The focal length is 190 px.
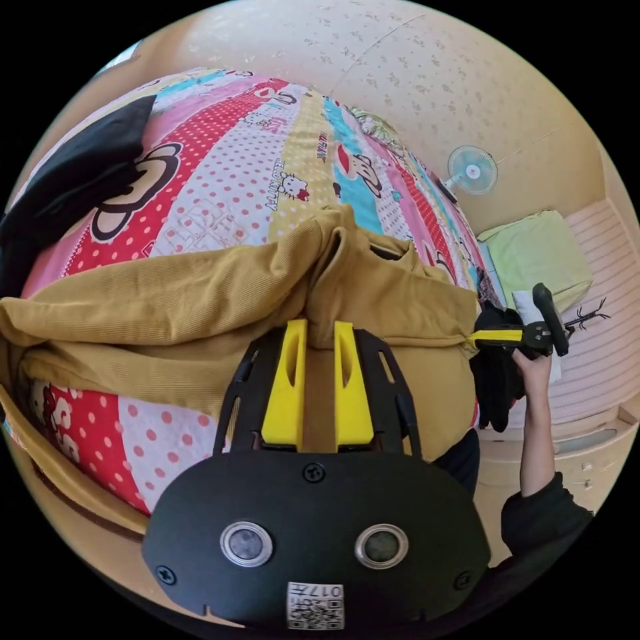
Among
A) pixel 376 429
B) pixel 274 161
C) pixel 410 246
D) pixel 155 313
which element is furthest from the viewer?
pixel 410 246

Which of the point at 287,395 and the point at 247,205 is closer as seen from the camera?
the point at 287,395

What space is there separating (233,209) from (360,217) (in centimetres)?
23.3

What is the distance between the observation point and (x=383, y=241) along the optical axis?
30.8cm

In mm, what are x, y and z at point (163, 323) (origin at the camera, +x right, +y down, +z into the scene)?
(-113, -3, 104)

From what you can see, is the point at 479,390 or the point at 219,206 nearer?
the point at 219,206

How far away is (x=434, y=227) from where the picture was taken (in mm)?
531

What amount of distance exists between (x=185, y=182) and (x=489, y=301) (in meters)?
0.939

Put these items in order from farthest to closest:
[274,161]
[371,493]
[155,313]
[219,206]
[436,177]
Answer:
1. [436,177]
2. [274,161]
3. [219,206]
4. [155,313]
5. [371,493]

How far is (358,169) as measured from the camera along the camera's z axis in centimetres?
38.3

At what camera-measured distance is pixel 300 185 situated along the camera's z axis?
241 millimetres

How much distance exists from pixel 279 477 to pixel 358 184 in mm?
493

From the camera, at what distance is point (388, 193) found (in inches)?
17.04

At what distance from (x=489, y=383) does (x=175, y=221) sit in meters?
0.679

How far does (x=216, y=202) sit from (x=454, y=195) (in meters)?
1.666

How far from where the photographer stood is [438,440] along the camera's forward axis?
243mm

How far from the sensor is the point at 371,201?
361mm

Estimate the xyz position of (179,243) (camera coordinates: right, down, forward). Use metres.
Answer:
(-0.137, -0.081, 0.138)

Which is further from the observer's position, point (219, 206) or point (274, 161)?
point (274, 161)

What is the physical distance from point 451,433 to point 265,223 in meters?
0.440

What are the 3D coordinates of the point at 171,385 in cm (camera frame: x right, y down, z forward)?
(-10.0, 3.7, 9.6)

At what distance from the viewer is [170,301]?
0.366ft

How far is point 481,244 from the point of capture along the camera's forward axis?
5.101ft
